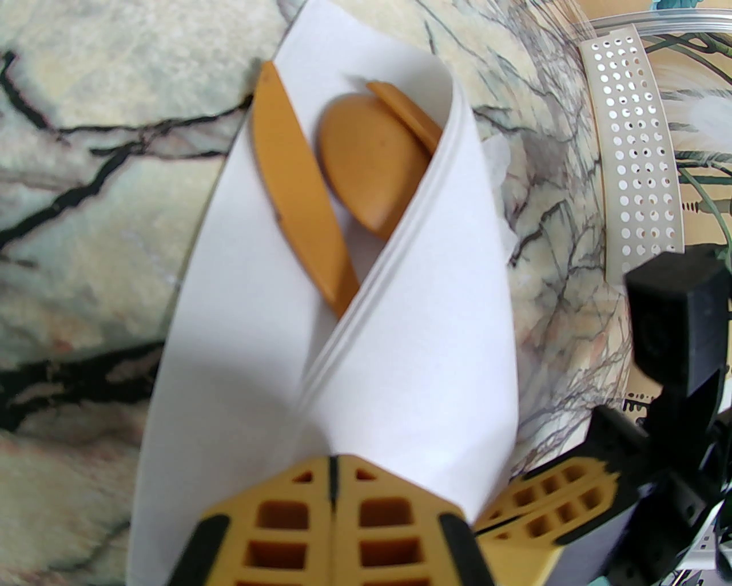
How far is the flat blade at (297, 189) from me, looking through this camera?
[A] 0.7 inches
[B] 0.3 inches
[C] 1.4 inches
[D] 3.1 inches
D
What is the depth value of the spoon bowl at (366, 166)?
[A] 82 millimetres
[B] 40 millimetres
A
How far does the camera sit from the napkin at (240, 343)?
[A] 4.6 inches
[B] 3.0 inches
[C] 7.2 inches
B
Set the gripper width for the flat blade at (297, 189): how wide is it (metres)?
0.012 metres.
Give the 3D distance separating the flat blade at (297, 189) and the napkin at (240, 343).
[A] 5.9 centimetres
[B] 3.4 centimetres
B
